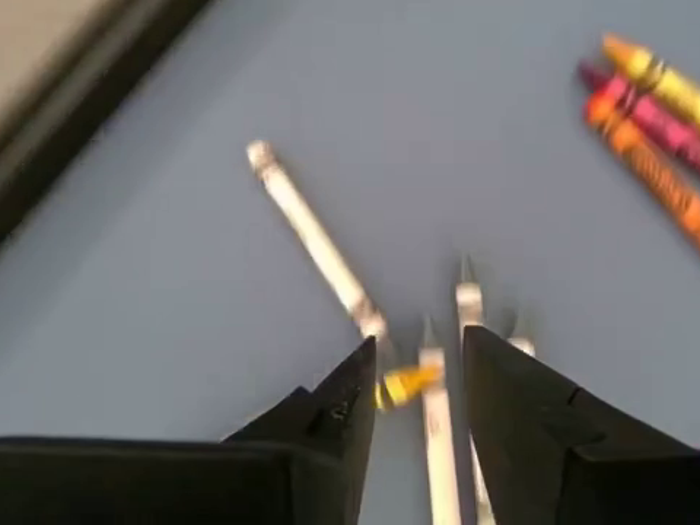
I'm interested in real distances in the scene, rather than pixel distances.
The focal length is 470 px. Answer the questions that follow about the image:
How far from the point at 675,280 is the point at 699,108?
59 millimetres

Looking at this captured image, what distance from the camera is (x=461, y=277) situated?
0.520 ft

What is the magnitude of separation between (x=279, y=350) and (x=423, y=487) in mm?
65

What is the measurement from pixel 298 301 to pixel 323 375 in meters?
0.03

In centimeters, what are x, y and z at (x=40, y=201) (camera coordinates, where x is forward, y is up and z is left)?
(17.6, 2.2, 11.4)

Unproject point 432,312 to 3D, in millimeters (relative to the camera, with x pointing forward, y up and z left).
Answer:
(159, -17, -28)

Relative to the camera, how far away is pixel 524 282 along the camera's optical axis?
6.21 inches

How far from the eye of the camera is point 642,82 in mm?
161

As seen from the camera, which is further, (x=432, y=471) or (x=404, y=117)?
(x=404, y=117)

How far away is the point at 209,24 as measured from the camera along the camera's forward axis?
0.18m

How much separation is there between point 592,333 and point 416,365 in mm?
59

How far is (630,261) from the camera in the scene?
156mm

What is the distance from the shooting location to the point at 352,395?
7.0cm

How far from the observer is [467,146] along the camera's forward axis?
167 mm

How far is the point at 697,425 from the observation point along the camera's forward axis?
0.479 ft

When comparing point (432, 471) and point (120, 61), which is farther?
point (120, 61)

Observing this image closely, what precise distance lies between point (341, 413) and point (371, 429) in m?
0.03

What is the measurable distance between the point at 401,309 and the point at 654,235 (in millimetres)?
90

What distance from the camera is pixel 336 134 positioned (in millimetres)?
171

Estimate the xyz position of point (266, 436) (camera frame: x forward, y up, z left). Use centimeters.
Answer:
(5.9, -2.2, 1.0)
